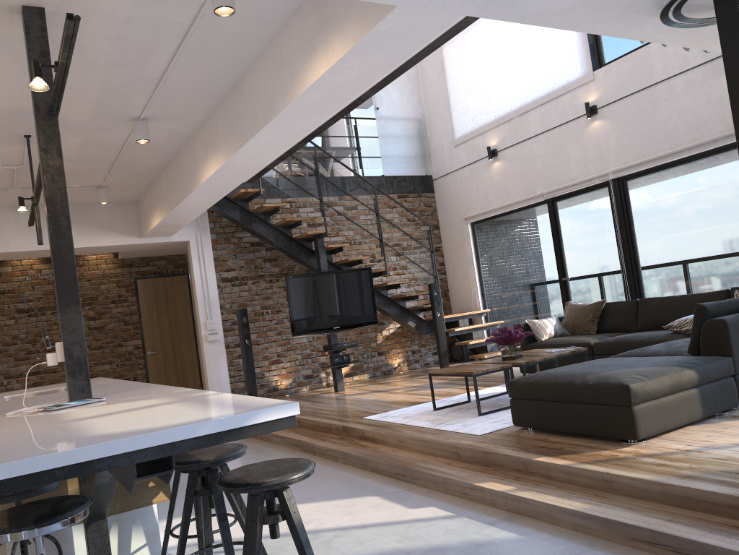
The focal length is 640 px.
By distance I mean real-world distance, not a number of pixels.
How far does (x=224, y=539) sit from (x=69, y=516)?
0.76 m

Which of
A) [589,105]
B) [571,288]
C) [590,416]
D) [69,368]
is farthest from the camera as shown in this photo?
[571,288]

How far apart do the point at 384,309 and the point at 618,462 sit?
18.7 feet

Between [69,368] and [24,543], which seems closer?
[24,543]

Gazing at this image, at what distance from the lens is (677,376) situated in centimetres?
373

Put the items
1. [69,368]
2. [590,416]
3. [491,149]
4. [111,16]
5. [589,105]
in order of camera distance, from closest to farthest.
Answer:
1. [69,368]
2. [111,16]
3. [590,416]
4. [589,105]
5. [491,149]

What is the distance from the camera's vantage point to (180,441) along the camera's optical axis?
168cm

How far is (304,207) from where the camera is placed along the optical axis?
897cm

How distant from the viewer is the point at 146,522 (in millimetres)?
3375

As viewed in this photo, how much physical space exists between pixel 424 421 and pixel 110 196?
4596 millimetres

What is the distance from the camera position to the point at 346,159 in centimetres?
950

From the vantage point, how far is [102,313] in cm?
916

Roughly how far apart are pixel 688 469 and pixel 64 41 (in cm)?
324

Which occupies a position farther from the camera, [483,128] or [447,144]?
[447,144]

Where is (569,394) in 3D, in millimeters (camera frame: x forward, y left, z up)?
(3868, -1211, -649)

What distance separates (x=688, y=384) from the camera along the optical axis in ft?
12.3

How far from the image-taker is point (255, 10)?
3526 mm

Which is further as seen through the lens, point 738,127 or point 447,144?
point 447,144

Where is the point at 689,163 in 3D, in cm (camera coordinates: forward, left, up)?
(654, -327, 126)

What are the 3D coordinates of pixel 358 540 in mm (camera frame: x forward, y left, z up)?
(3237, 57, -1281)

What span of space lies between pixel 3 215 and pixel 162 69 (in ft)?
13.5

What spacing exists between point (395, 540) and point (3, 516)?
5.82ft

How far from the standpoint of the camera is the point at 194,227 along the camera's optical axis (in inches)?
322
